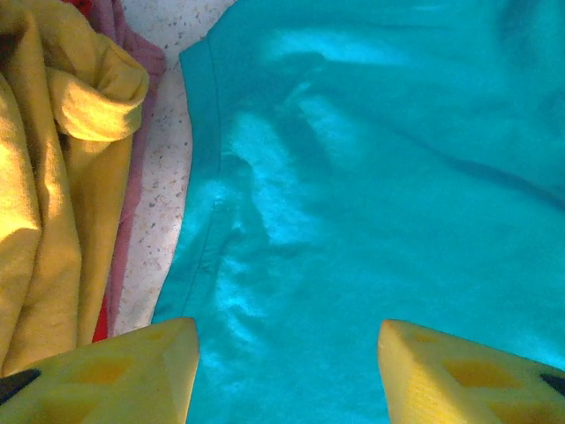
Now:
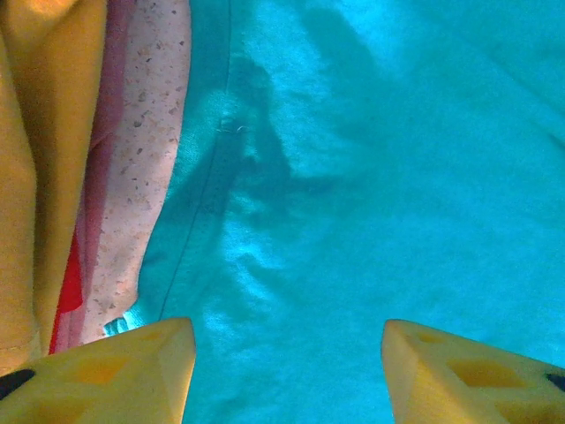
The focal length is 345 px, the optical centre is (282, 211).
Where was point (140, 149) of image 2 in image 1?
[154, 224]
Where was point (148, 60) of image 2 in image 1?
[160, 157]
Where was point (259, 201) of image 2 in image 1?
[245, 263]
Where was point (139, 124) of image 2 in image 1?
[153, 204]
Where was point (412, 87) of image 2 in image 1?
[363, 171]
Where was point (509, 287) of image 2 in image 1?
[453, 330]
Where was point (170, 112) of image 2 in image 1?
[177, 195]
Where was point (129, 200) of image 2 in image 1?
[144, 263]
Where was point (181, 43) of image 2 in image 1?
[185, 144]
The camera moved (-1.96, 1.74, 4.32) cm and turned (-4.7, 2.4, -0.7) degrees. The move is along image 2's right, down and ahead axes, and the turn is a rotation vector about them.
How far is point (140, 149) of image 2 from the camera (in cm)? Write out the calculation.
In image 1: (154, 224)
Lens distortion: small
With the camera's turn undone = (154, 224) rotated by (4.7, -2.4, 0.7) degrees = (137, 194)
Disparity in y = 194 - 149 = 45 px
Pixels from centre = 194 - 211 = -17 px
Depth = (focal length * move down - pixels from centre * move ahead) / disparity = (345 * 1.74 - (-17) * 4.32) / 45 = (600.3 - (-73.44)) / 45 = 673.74 / 45 = 15.0 cm
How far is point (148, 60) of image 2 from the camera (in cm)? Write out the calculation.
In image 1: (160, 157)
Lens distortion: small
With the camera's turn undone = (160, 157) rotated by (4.7, -2.4, 0.7) degrees = (142, 125)
Disparity in y = 125 - 60 = 65 px
Pixels from centre = 125 - 211 = -86 px
Depth = (focal length * move down - pixels from centre * move ahead) / disparity = (345 * 1.74 - (-86) * 4.32) / 65 = (600.3 - (-371.52)) / 65 = 971.82 / 65 = 15.0 cm
